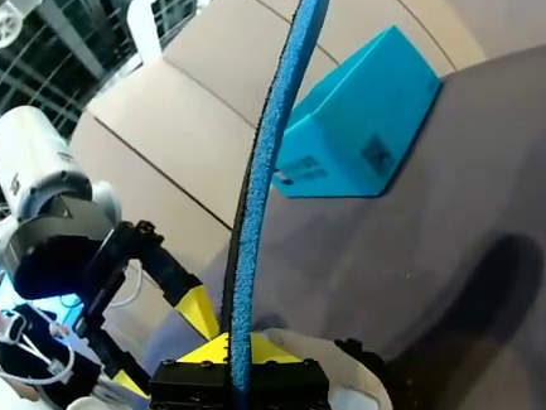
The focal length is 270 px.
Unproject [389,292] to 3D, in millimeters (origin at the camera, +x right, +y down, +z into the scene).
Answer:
(108, 76, 218)

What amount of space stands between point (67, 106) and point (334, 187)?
6.66 meters

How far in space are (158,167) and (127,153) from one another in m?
0.22

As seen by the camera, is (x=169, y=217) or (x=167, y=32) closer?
(x=169, y=217)

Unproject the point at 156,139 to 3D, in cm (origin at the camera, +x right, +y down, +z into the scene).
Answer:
(-70.2, -42.4, 150.3)

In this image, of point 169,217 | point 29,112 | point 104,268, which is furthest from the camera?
point 169,217

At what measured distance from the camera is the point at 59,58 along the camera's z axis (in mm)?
3294

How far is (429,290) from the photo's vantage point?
0.18 meters

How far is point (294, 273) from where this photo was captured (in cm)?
38.0

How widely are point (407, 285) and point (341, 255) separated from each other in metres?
0.12

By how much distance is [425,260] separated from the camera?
208 millimetres

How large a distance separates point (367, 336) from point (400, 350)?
3.9 centimetres

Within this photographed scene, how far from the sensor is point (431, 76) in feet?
1.29

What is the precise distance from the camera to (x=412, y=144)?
35.9cm

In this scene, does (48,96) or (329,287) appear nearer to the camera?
(329,287)

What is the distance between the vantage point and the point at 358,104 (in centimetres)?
32.8

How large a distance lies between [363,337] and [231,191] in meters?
1.52

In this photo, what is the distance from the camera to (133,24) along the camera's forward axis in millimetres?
3631

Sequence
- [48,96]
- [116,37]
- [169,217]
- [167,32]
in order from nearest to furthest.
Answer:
[169,217] < [48,96] < [116,37] < [167,32]

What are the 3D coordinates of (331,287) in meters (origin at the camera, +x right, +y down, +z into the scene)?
(0.069, 0.093, 0.292)

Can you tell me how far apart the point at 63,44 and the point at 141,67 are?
12.637ft

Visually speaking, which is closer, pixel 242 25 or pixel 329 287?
pixel 329 287

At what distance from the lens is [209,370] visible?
0.07 m
